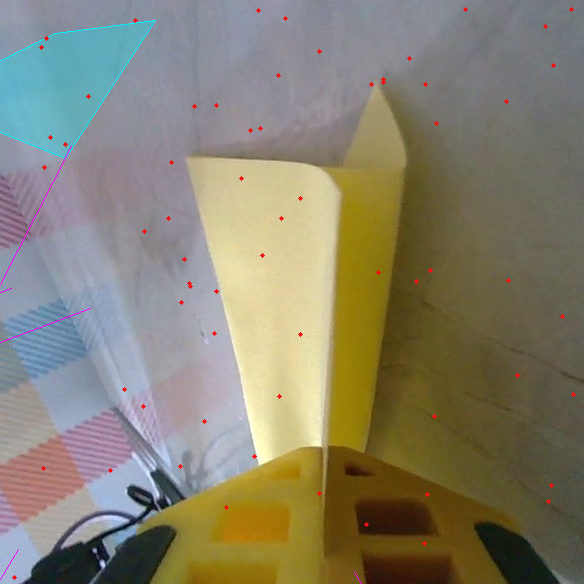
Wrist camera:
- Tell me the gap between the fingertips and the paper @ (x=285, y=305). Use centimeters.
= 3.6
